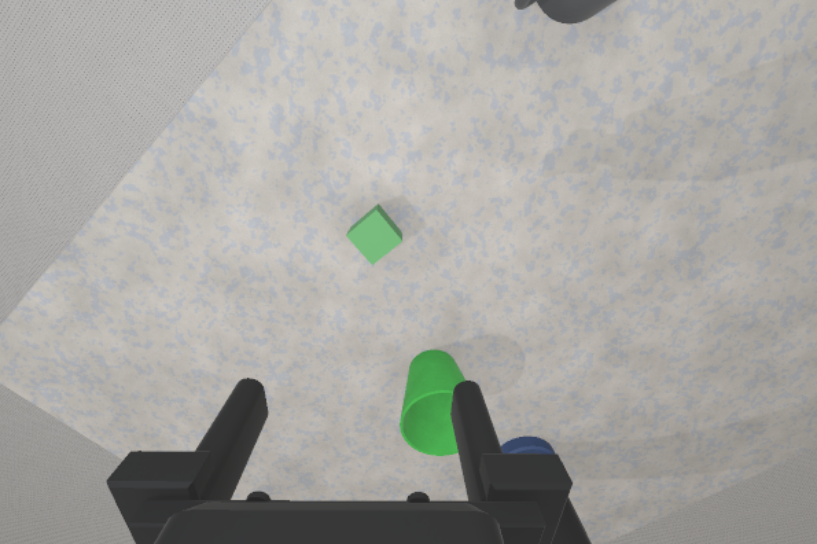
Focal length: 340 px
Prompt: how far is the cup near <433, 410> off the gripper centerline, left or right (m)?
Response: right: 0.061 metres

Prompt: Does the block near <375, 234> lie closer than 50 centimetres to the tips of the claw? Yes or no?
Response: yes

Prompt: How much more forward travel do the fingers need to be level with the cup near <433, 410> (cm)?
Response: around 21.8 centimetres

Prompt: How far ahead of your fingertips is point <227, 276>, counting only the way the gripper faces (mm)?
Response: around 261 millimetres

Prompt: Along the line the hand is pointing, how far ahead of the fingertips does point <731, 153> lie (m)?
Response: around 0.261 metres

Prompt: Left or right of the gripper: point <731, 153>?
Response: right

